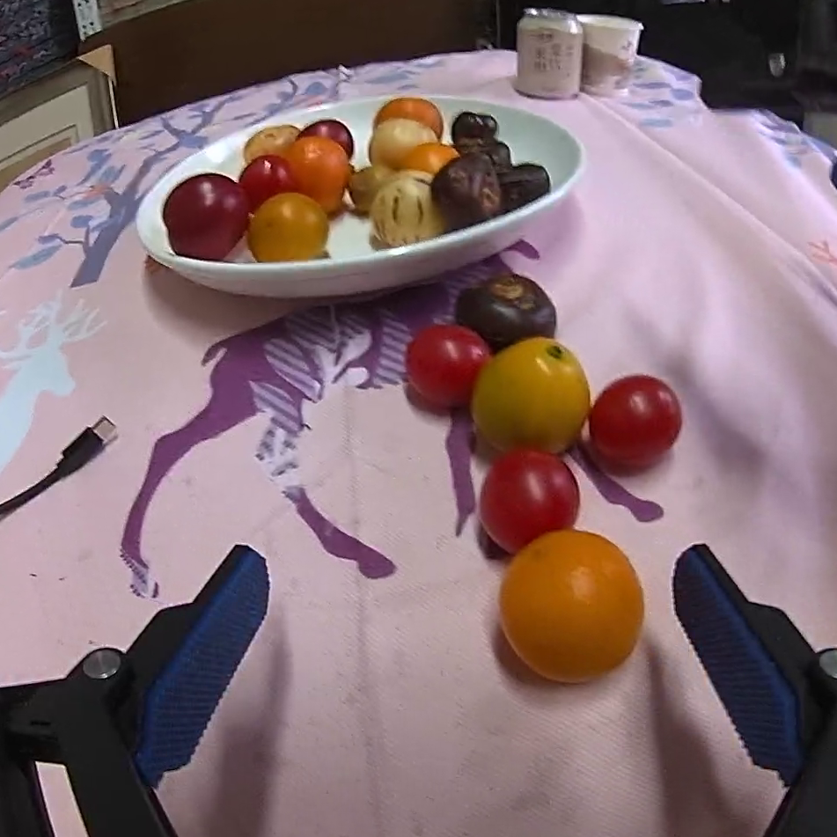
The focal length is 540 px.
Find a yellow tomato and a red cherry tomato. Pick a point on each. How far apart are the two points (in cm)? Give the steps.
Yellow tomato: at (532, 389), depth ≈ 15.8 cm
Red cherry tomato: at (528, 501), depth ≈ 14.0 cm
Gap across the image ≈ 3.0 cm
Depth gap = 15.8 − 14.0 = 1.8 cm
Distance = √(gap across the image² + depth gap²) = √(3.0² + 1.8²) = 3.5 cm
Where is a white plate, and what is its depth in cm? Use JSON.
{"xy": [356, 270], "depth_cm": 19.6}
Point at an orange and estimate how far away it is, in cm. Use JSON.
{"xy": [572, 596], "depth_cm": 11.3}
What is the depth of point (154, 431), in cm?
18.7
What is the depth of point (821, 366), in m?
0.199
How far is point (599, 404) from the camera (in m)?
0.167
